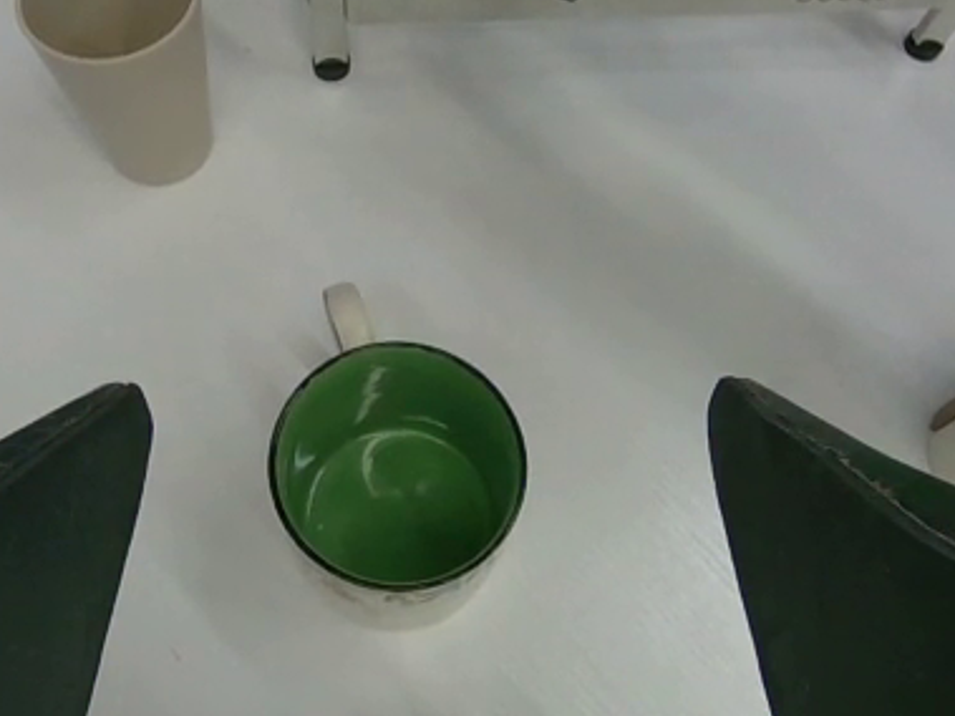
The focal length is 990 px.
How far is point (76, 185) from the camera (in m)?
0.57
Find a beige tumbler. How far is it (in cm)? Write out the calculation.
Location: (112, 13)
Edge pixels: (69, 95), (199, 8)
Apparent size = √((199 − 69)² + (95 − 8)²) = 156 px
Physical size ≈ 7.7 cm
Depth = focal length × physical size ÷ apparent size = 990 × 7.7 ÷ 156 = 48.9 cm
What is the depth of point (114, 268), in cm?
54.4
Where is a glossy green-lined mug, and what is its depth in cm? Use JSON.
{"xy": [396, 447], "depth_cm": 49.1}
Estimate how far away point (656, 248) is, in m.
0.56
